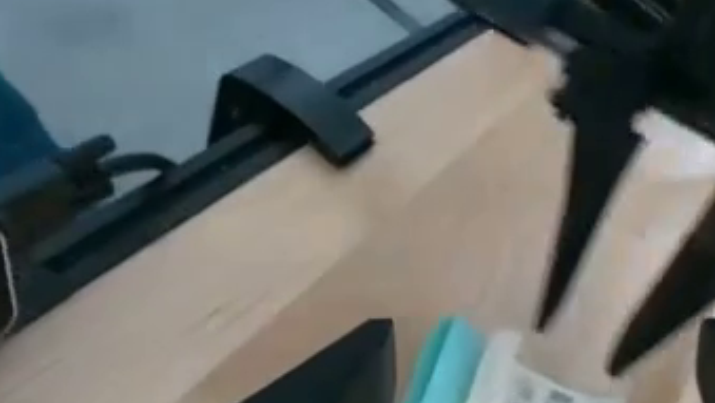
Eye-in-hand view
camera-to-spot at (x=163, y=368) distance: 8.2 in
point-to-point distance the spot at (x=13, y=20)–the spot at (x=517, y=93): 50.7 in
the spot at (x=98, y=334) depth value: 8.2 in
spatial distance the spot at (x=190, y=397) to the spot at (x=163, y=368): 0.5 in
